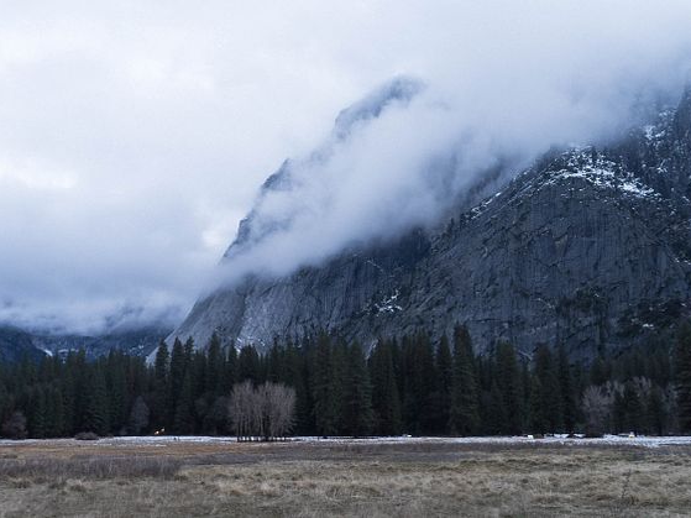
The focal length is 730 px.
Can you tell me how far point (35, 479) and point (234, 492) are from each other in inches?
451

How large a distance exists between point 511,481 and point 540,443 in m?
43.3

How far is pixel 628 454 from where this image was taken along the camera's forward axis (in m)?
52.1

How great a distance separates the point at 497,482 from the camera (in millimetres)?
32278

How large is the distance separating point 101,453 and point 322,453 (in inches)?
785

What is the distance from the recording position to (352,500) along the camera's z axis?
27264mm

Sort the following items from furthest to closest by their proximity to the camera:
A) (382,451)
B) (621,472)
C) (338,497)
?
(382,451), (621,472), (338,497)

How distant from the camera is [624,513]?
22.3 meters

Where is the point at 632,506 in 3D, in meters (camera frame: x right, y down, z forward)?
(9.39, 8.12, 23.91)

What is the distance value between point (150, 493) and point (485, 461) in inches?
990

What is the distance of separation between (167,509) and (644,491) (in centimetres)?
1741

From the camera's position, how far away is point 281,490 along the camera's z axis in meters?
30.5

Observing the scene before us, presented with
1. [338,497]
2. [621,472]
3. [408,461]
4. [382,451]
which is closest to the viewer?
[338,497]

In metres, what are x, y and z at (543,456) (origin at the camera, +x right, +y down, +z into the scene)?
(13.89, 13.93, 51.22)

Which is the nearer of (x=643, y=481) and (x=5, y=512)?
(x=5, y=512)

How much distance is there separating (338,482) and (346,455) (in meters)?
26.7

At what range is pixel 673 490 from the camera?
27.6 meters

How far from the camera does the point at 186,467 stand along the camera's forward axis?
4474cm

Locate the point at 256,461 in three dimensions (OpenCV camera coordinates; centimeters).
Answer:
(-649, 1480, 5290)

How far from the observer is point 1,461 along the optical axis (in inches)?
1846

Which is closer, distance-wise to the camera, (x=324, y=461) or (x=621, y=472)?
(x=621, y=472)

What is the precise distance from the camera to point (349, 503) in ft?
85.6

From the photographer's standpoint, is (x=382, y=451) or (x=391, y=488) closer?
(x=391, y=488)
